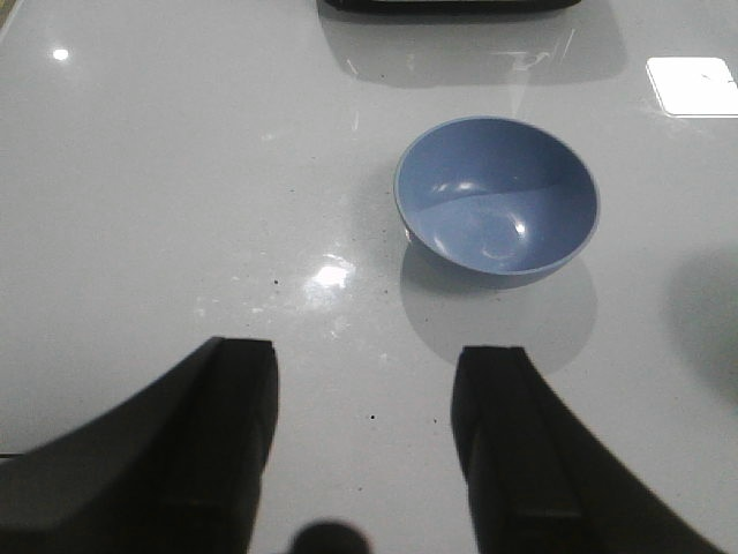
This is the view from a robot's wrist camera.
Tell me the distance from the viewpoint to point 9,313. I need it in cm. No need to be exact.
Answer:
38 cm
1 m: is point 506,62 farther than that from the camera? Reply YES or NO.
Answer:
NO
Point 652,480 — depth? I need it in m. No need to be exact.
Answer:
0.33 m
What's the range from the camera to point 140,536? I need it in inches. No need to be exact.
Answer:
3 in
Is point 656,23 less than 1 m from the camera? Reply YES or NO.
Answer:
YES
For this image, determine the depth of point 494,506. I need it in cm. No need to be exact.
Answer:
8 cm
